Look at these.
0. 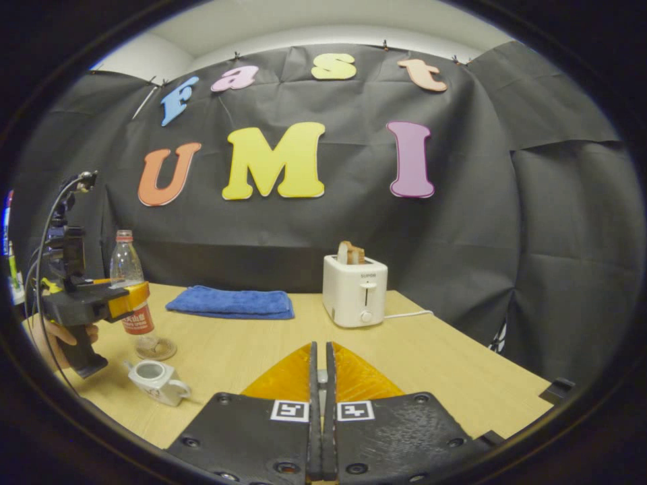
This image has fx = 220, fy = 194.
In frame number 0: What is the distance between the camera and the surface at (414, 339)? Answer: 38.0cm
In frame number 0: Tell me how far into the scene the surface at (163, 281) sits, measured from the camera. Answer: 68.4cm
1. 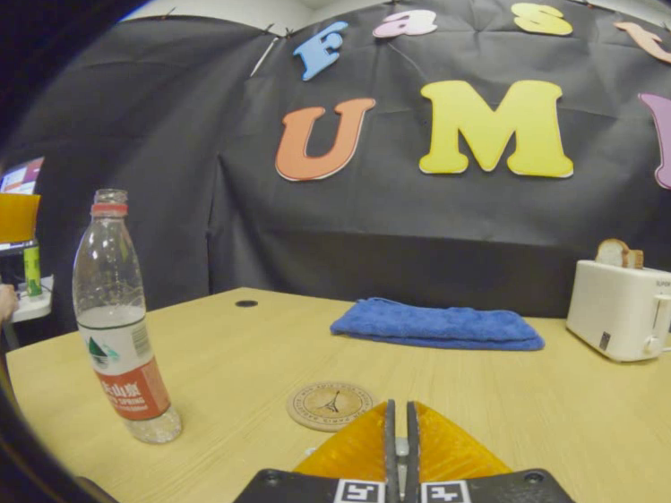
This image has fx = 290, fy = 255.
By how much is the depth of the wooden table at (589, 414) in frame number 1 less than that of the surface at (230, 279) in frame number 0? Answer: 52.5cm
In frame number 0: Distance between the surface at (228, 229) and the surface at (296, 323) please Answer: 41.2cm
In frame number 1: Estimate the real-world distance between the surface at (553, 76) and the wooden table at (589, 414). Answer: 83.6cm
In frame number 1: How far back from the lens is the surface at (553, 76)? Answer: 45.4cm
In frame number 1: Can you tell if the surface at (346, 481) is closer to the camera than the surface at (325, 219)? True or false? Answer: true
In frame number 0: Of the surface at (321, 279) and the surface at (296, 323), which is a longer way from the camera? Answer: the surface at (321, 279)
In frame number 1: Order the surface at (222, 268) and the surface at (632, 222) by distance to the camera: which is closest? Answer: the surface at (632, 222)
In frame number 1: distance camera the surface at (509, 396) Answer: 24.0cm
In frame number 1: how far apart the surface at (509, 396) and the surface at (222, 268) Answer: 89.7cm
